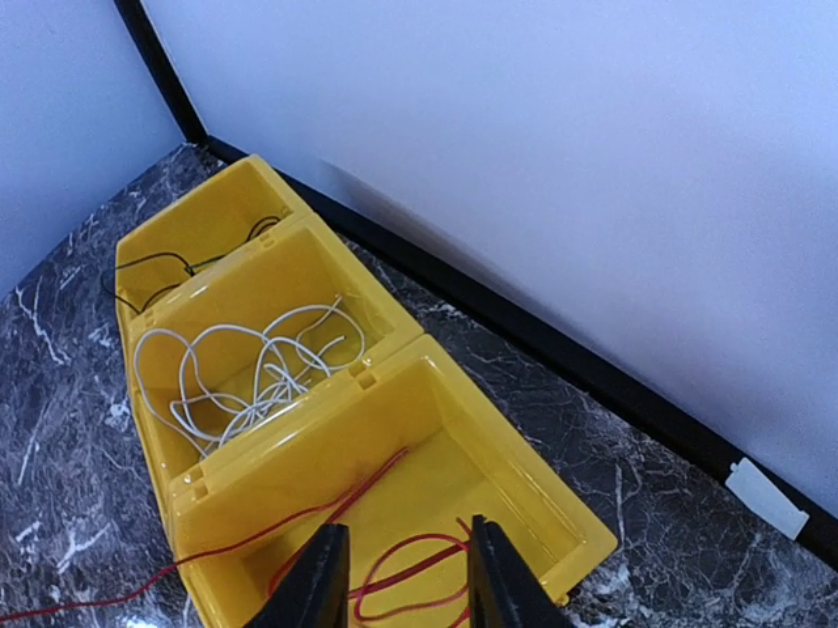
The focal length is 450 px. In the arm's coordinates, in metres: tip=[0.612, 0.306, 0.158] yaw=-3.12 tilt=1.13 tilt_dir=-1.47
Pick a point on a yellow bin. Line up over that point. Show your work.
Yellow bin: at (466, 465)
Spot straight below the gripper: (456, 584)
Error right in the picture ≈ 0.009 m
Error up in the picture ≈ 0.064 m
Picture right, in the arm's axes = (cos(yaw), sin(yaw)) = (cos(-3.12), sin(-3.12)) = (-1.000, -0.022)
Picture up, in the arm's axes = (-sin(yaw), cos(yaw)) = (0.022, -1.000)
Move = error right × picture right + error up × picture up = 0.009 × (-1.000, -0.022) + 0.064 × (0.022, -1.000) = (-0.008, -0.064) m
Goal = tip + move = (0.612, 0.306) + (-0.008, -0.064) = (0.604, 0.242) m
Distance to move = √((-0.008)² + (-0.064)²) = 0.064 m
Lined up already (within 0.02 m)? 0.064 ≥ 0.02, so no
